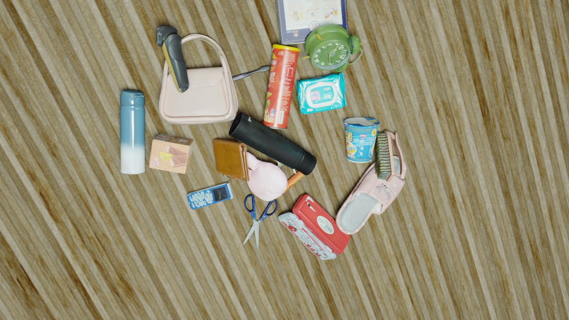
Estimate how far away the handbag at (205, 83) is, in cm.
105.9
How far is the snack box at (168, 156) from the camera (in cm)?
108.6
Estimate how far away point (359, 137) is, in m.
1.079
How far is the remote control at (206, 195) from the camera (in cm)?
115.8
